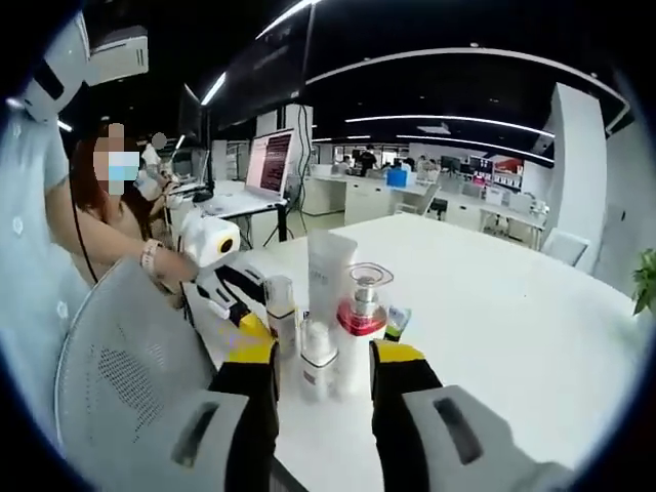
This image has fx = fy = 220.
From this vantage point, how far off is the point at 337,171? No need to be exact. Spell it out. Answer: three hundred ninety-seven centimetres
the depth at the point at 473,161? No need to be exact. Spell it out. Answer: three hundred sixty-three centimetres
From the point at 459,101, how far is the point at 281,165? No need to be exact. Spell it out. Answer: four hundred four centimetres
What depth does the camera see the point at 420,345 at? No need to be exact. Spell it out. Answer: twenty-nine centimetres
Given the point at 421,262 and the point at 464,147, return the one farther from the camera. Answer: the point at 464,147
